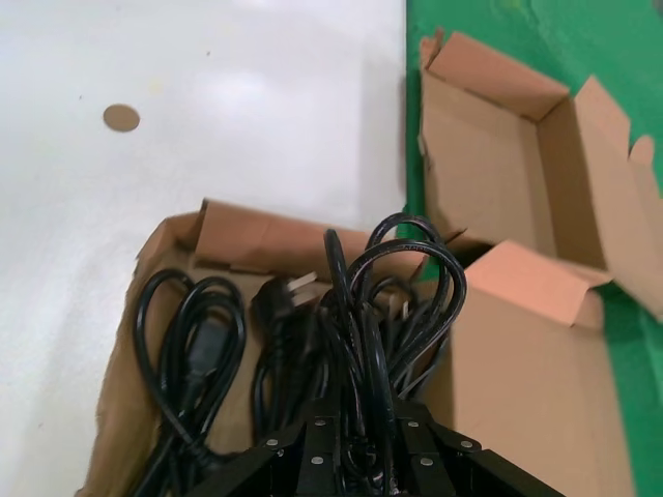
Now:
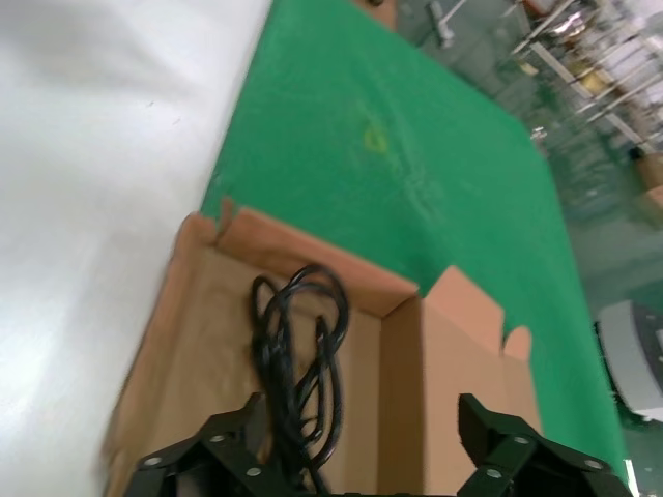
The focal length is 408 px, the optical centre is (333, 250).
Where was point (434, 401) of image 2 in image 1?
[592, 160]
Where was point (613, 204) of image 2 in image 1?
out of view
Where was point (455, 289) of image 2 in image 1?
[596, 94]
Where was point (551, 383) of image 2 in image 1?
out of view
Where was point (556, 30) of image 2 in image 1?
out of view
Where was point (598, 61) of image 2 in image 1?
out of view
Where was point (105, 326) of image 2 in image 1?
[381, 114]
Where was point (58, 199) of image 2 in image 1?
[333, 42]
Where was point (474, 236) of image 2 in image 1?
[598, 72]
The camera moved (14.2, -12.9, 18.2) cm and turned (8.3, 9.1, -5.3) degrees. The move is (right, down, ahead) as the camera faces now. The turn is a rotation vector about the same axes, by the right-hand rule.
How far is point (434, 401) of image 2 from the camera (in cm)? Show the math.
In image 1: (592, 160)
Lens distortion: small
Without the rotation = (592, 160) rotated by (-8.3, -9.1, 5.3) degrees = (509, 244)
Shift in y = 244 − 401 = -157 px
Pixels from centre = 244 − 250 = -6 px
Depth = (focal length × move down − pixels from centre × move ahead) ÷ shift = (408 × (-12.9) − (-6) × 18.2) ÷ (-157) = (-5263.2 − (-109.2)) ÷ (-157) = -5154 ÷ (-157) = 32.8 cm
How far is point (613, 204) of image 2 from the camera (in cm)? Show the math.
In image 1: out of view, so can't triangulate
Depth ≈ 335.7 cm
